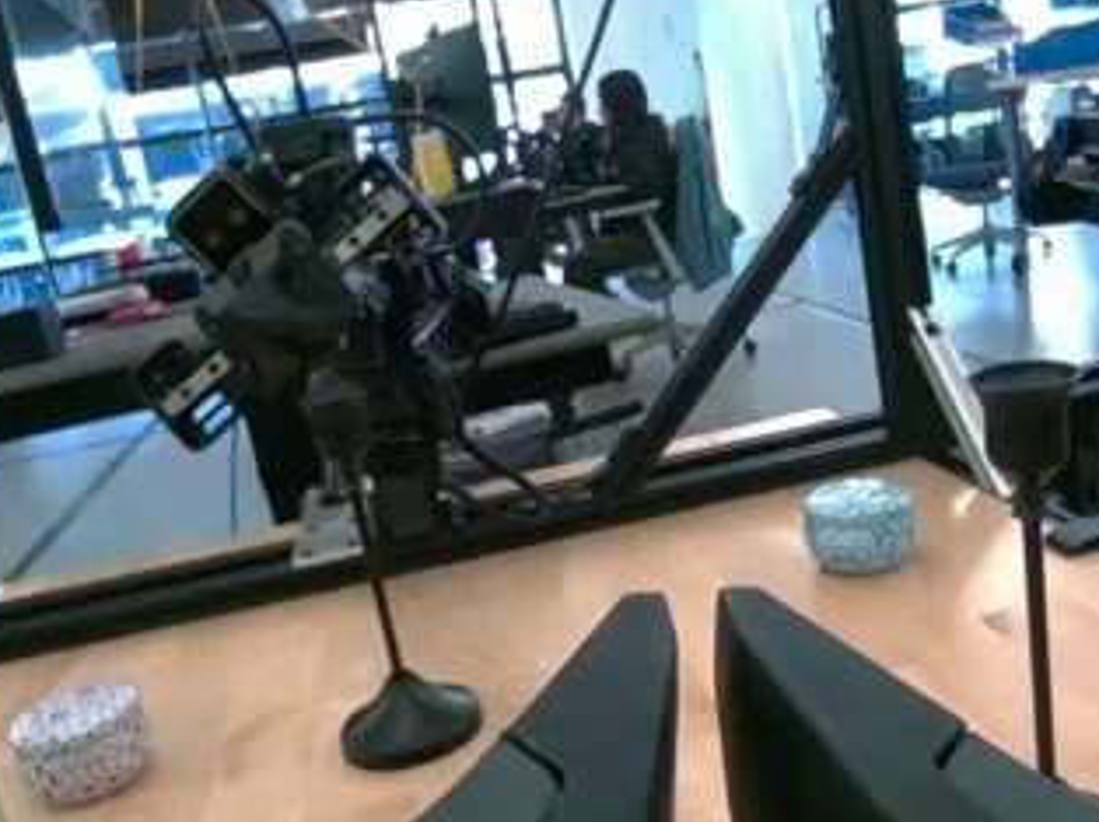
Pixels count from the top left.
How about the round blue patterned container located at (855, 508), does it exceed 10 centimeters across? no
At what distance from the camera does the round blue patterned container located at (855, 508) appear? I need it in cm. 62.5
